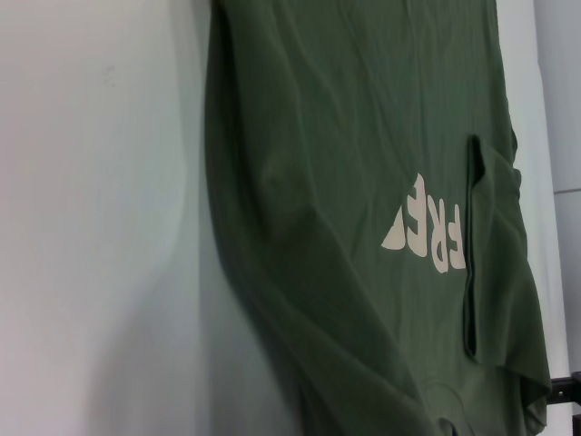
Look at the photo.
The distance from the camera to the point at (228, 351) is 175 mm.
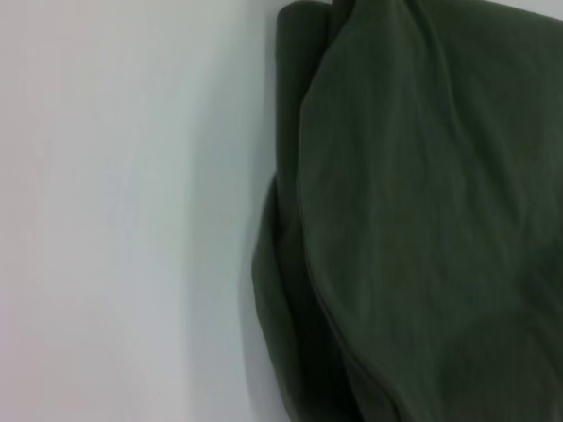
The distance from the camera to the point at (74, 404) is 183 mm.
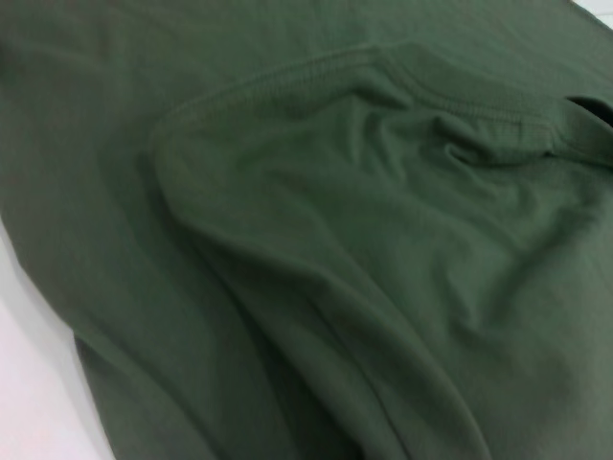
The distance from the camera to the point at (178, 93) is 299 mm.
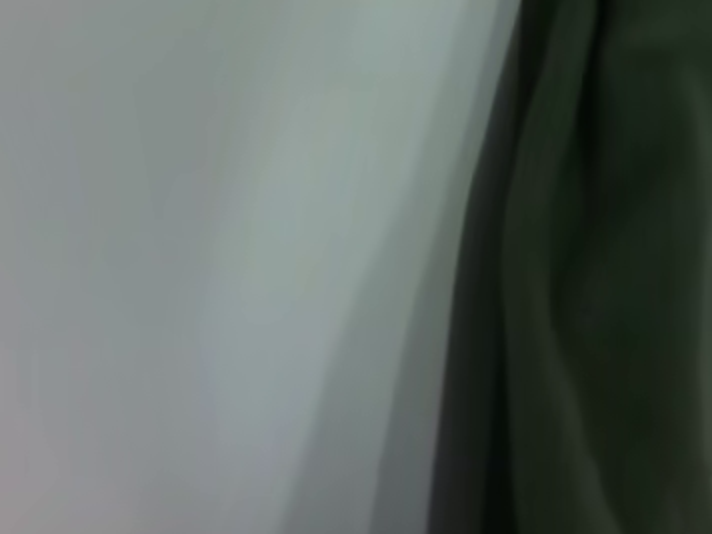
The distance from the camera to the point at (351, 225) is 156 mm.
